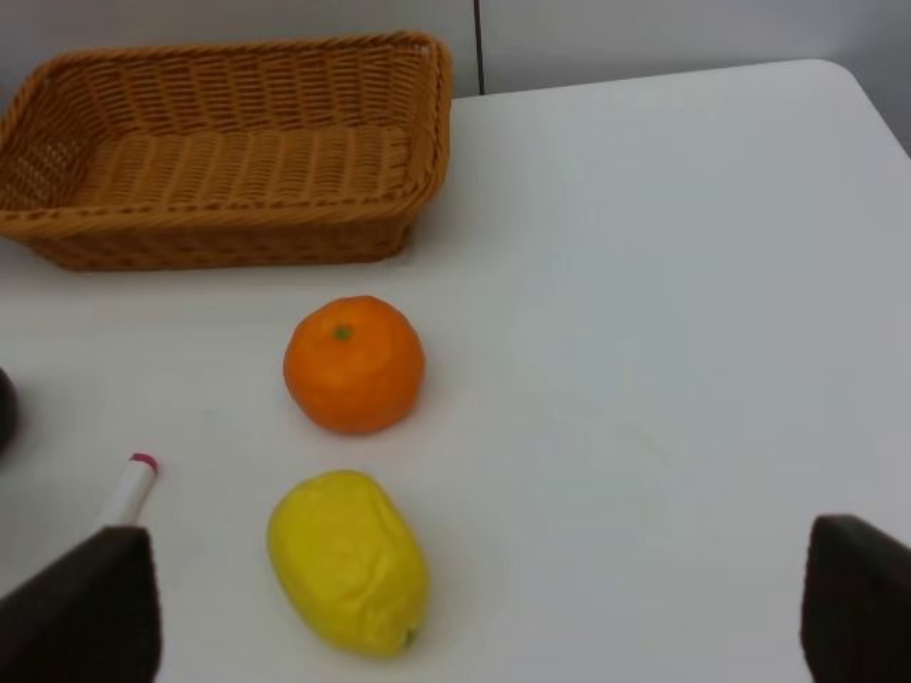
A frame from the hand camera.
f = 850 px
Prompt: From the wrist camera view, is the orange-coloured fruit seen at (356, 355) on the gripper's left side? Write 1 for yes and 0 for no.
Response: 1

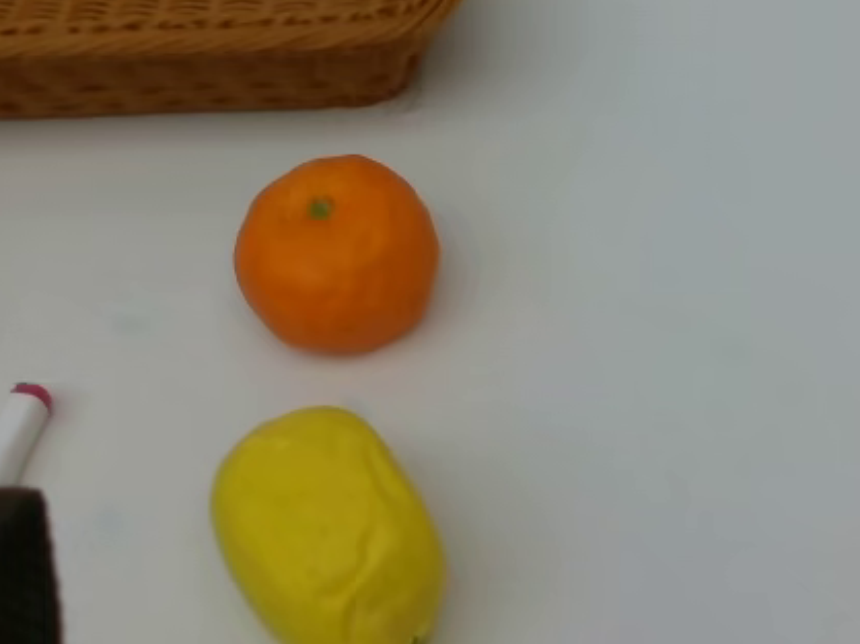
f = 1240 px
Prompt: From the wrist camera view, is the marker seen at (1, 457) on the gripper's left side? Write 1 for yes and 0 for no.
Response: 1

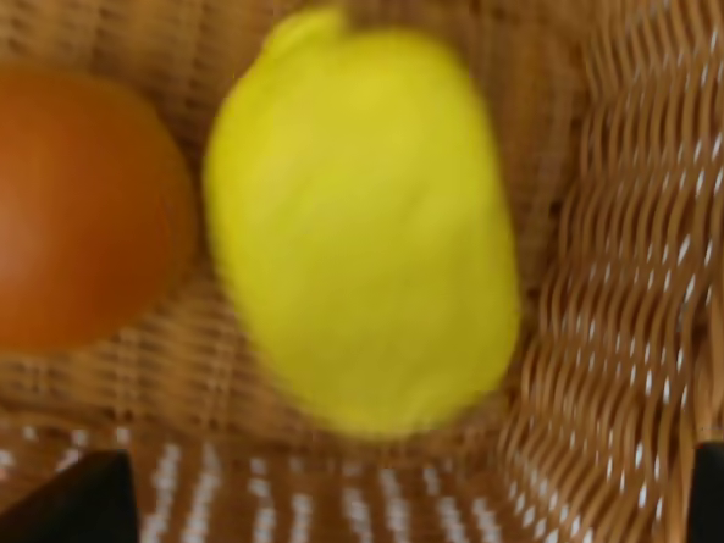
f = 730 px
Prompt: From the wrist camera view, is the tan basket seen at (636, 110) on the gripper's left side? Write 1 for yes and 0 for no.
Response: 0

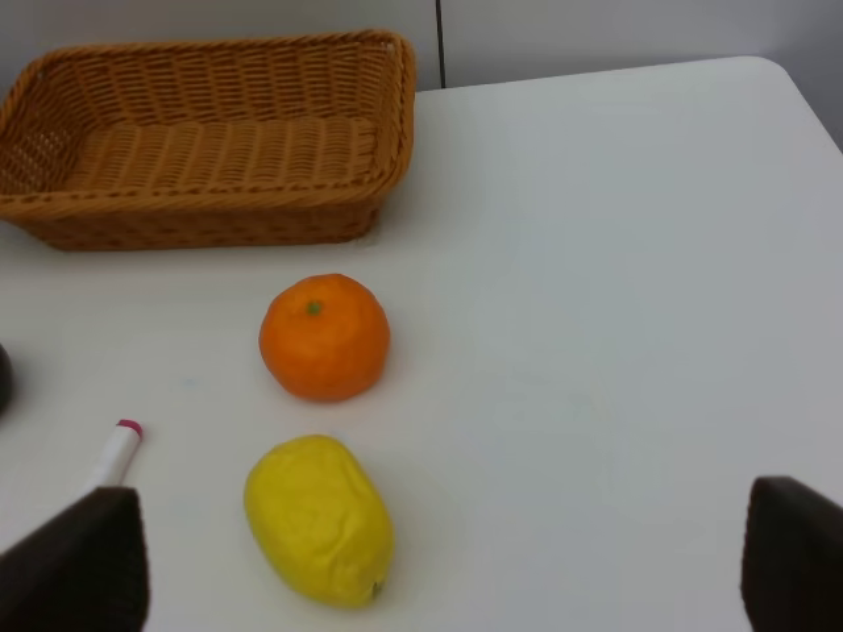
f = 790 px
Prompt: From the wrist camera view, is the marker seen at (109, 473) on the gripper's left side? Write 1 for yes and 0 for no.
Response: 1

